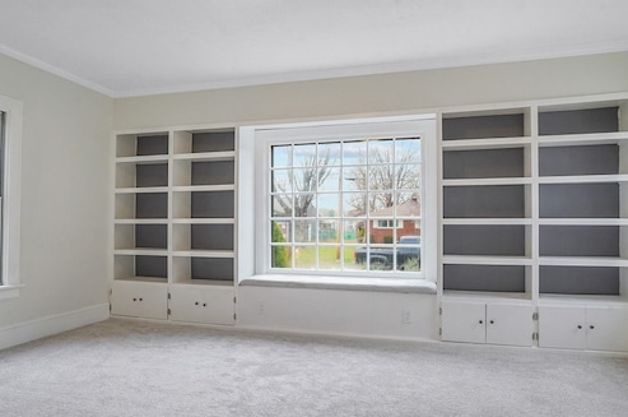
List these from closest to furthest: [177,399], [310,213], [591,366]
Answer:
[177,399]
[591,366]
[310,213]

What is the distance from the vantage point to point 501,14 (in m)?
3.14

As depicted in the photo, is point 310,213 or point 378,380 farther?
point 310,213

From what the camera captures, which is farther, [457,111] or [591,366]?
[457,111]

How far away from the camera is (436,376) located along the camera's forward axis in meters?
3.01

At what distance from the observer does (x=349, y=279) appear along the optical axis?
173 inches

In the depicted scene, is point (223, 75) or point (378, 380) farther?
point (223, 75)

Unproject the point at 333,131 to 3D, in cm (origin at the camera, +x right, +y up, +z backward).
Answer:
(20, 82, -468)

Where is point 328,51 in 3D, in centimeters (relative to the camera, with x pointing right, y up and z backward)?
(12, 137, -382)

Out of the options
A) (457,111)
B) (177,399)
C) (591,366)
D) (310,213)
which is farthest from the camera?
(310,213)

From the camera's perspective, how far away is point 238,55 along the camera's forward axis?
390 cm

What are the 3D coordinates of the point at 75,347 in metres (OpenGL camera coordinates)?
(-2.05, -1.20, -3.64)

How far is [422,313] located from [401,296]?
0.23 m

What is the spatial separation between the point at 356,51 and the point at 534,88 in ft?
5.21

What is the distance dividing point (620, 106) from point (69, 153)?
5191mm

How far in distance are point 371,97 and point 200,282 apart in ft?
8.79

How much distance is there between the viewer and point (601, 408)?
2.49 meters

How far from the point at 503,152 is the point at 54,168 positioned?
14.2ft

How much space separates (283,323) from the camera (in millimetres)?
4272

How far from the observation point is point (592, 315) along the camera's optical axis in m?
3.53

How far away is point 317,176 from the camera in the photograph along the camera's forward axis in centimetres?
482

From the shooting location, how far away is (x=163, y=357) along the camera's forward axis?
340 cm

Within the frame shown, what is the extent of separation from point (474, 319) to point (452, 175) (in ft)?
4.53
